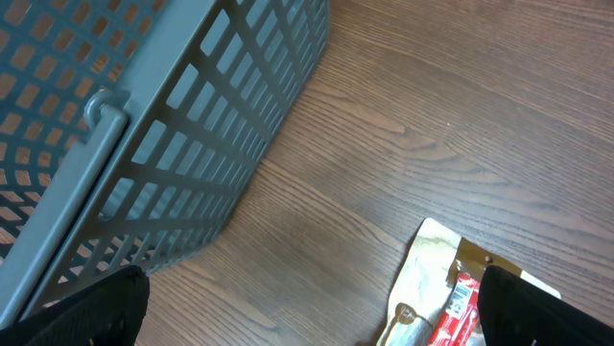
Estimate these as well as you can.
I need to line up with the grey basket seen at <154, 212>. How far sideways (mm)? From here, 105mm left.
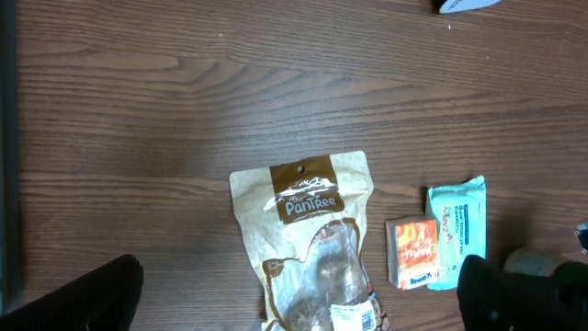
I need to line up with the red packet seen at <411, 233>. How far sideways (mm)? From here, 131mm right.
